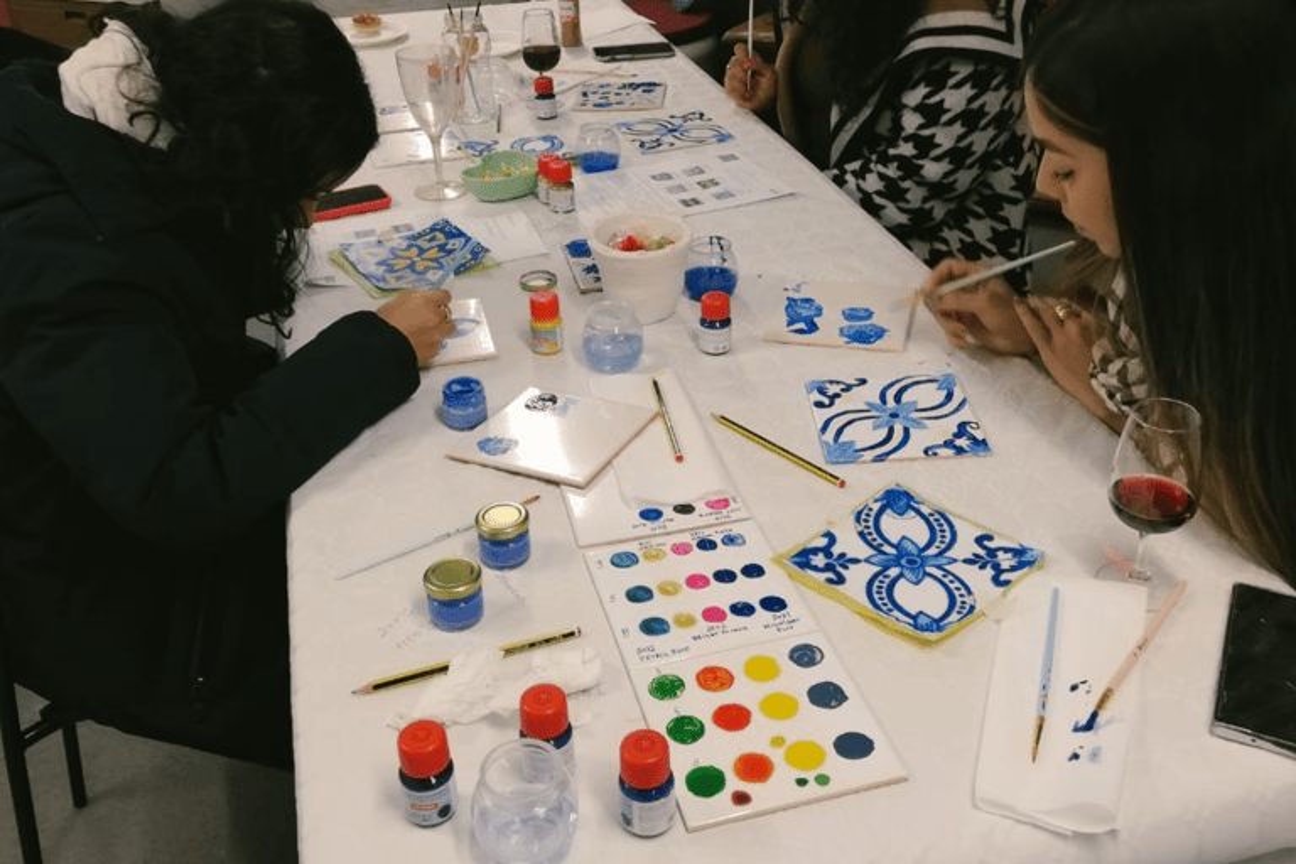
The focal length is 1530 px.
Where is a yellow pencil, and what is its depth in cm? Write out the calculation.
Position in the image: (446, 664)
Edges: (353, 692), (579, 631)
Span in the image = sqrt((579 - 353)^2 + (692 - 631)^2) = 234 px
Actual span: about 18.3 cm
Distance = focal length * actual span / span in the image = 1530 * 18.3 / 234 = 119.7 cm
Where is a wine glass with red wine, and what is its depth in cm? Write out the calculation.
Position in the image: (1155, 485)
Edges: (1148, 606), (1168, 399)
Span in the image = sqrt((1168 - 1148)^2 + (606 - 399)^2) = 208 px
Actual span: about 17.0 cm
Distance = focal length * actual span / span in the image = 1530 * 17.0 / 208 = 125.0 cm
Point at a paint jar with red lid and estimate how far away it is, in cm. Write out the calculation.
Position in the image: (647, 783)
Edges: (643, 729), (648, 836)
Span in the image = sqrt((648 - 643)^2 + (836 - 729)^2) = 107 px
Actual span: about 7.2 cm
Distance = focal length * actual span / span in the image = 1530 * 7.2 / 107 = 103.0 cm
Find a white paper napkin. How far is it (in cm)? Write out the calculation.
Position in the image: (1070, 704)
Edges: (1043, 826), (1084, 579)
Span in the image = sqrt((1084 - 1043)^2 + (826 - 579)^2) = 250 px
Actual span: about 18.5 cm
Distance = focal length * actual span / span in the image = 1530 * 18.5 / 250 = 113.2 cm
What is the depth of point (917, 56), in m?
1.974
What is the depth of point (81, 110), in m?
1.362
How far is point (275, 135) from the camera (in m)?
1.382
